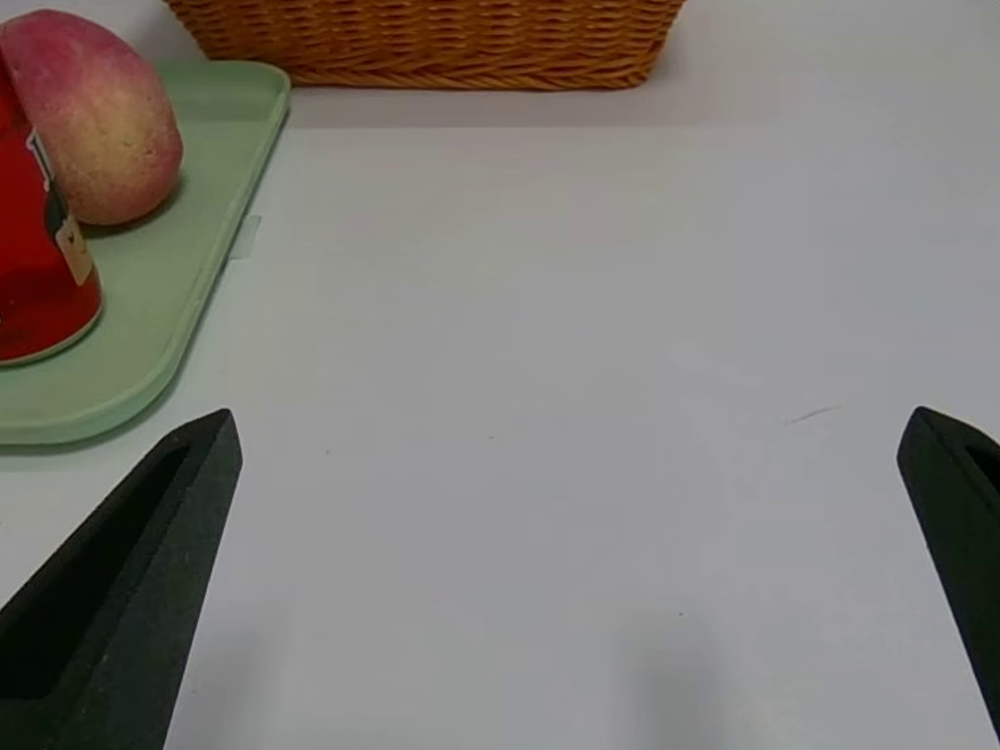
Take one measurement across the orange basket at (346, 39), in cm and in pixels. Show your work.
True span ≈ 22.9 cm
Opposite edges: (196, 40), (665, 40)
Apparent span = 665 - 196 = 469 px
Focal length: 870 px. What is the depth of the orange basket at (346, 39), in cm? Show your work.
Depth = focal length * true span / apparent span = 870 * 22.9 / 469 = 42.5 cm
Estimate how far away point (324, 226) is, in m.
0.34
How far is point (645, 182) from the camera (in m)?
0.36
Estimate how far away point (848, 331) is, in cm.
28.8
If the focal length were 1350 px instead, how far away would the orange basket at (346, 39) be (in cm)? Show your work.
Depth = focal length * true span / apparent span = 1350 * 22.9 / 469 = 65.9 cm
